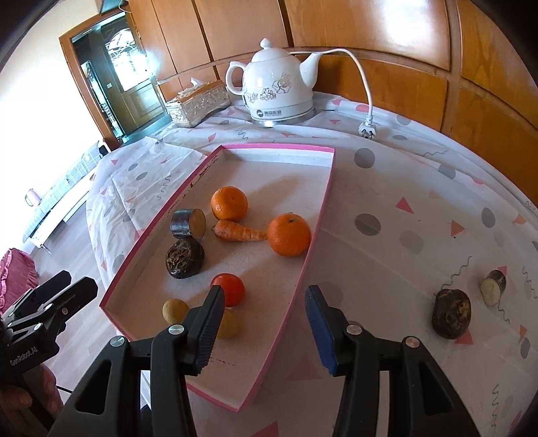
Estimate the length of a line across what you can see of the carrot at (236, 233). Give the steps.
Real span ~ 4.9 cm
Opposite edges: (214, 226), (259, 241)
Apparent span = sqrt((259 - 214)**2 + (241 - 226)**2) = 47 px
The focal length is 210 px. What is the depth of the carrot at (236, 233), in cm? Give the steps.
Depth = focal length * real span / apparent span = 210 * 4.9 / 47 = 21.9 cm
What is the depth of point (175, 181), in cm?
34.0
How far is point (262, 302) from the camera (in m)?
0.174
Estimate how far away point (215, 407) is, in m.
0.123
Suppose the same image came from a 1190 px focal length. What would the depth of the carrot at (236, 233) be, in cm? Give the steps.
Depth = focal length * real span / apparent span = 1190 * 4.9 / 47 = 124.1 cm
